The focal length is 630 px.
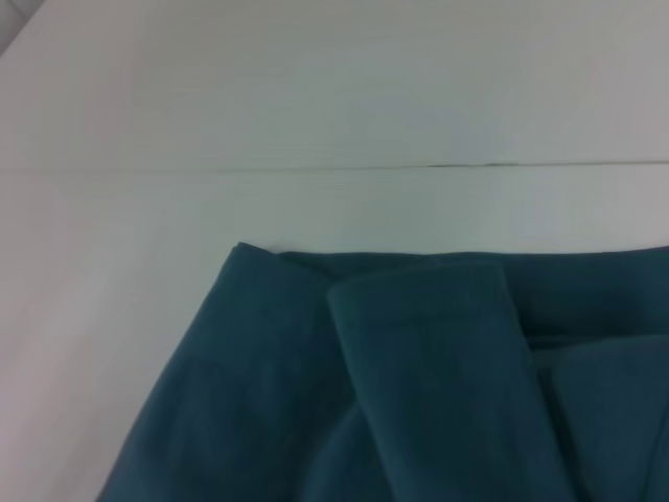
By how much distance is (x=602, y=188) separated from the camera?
29.6 cm

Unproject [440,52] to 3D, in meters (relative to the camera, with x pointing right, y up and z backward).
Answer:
(0.062, 0.126, -0.400)

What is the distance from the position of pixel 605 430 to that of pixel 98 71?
532 mm

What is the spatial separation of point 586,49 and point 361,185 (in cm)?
14.4

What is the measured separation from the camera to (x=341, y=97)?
41.4 centimetres

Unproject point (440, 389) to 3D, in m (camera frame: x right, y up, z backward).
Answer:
(0.032, -0.044, -0.205)

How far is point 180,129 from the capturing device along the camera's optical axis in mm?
469

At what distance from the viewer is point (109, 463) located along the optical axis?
12.58 inches

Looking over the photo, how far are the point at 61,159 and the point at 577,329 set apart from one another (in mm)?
424

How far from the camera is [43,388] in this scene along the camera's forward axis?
370 mm

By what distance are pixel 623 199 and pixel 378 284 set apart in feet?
0.44

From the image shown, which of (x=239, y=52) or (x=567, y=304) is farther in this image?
(x=239, y=52)

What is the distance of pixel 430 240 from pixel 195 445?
14.7 centimetres

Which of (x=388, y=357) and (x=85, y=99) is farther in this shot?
(x=85, y=99)

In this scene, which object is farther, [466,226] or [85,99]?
[85,99]

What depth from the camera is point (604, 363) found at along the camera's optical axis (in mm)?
206

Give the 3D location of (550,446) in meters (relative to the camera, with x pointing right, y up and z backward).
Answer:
(0.064, -0.059, -0.196)

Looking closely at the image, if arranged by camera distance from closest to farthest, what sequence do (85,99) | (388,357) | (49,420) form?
(388,357)
(49,420)
(85,99)

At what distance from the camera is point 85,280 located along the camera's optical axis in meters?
0.41

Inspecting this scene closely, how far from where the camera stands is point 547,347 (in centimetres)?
24.6

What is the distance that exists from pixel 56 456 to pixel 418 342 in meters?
0.23

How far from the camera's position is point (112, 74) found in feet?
1.84

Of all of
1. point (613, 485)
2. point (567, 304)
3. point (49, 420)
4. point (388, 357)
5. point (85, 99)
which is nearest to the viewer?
point (613, 485)
